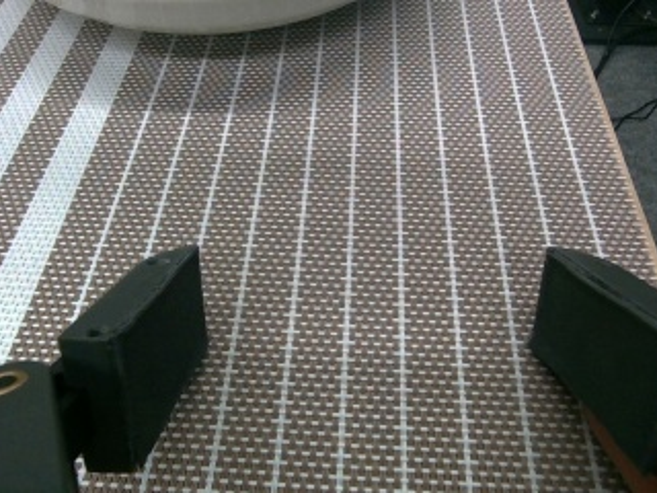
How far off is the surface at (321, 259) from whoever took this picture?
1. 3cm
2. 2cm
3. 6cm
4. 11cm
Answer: 4.
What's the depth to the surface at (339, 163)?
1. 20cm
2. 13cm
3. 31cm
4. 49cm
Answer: 2.
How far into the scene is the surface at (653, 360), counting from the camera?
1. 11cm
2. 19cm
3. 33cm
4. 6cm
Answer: 4.
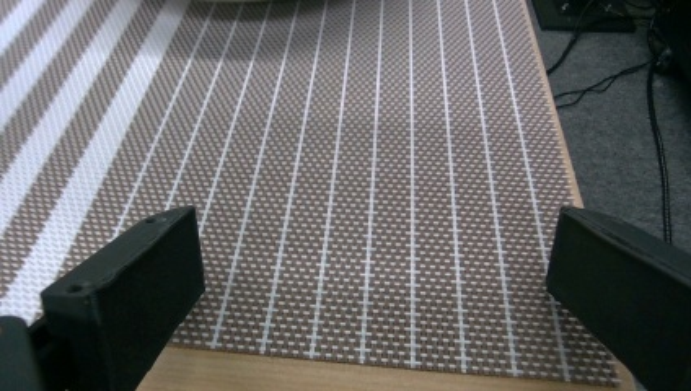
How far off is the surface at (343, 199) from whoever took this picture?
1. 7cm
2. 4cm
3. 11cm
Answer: 3.
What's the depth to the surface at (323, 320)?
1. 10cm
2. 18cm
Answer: 1.
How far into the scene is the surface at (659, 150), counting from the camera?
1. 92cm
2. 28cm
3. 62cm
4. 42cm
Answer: 1.
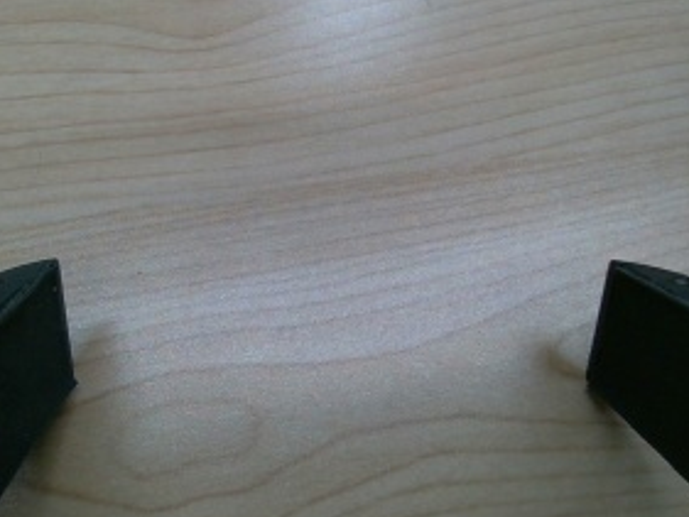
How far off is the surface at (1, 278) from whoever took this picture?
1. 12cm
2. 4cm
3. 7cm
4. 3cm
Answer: 3.
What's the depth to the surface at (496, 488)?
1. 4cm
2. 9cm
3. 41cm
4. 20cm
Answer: 2.
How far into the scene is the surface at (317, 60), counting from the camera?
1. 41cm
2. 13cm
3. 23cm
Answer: 2.
